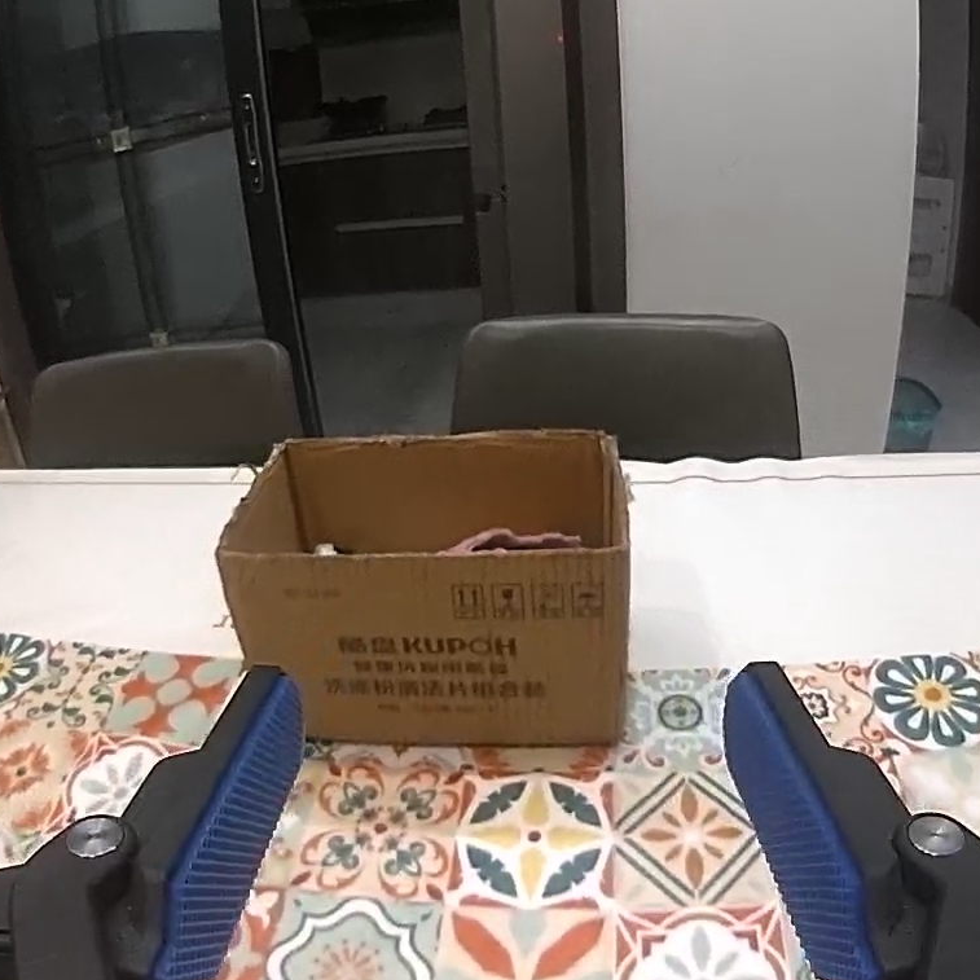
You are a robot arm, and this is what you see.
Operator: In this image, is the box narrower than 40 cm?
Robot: yes
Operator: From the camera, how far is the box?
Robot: 42.6 cm
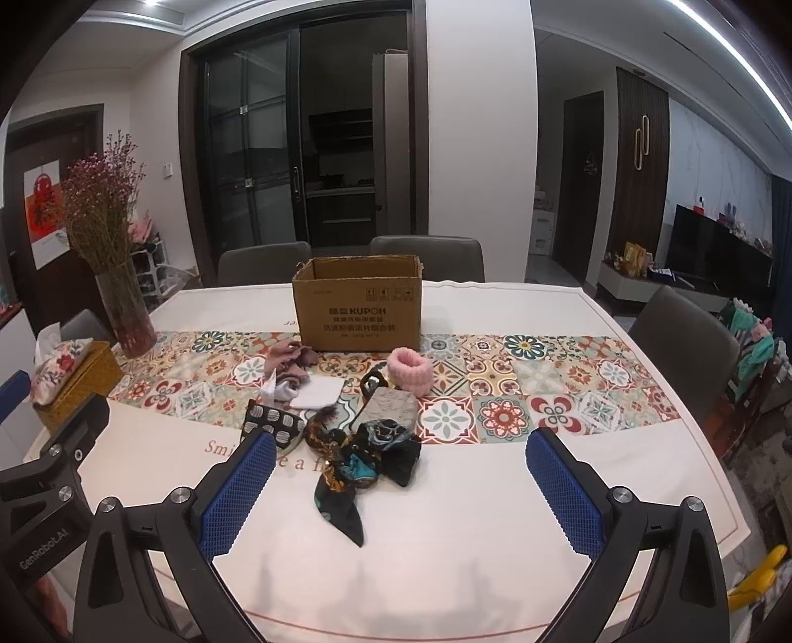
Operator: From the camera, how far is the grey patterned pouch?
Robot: 45.2 cm
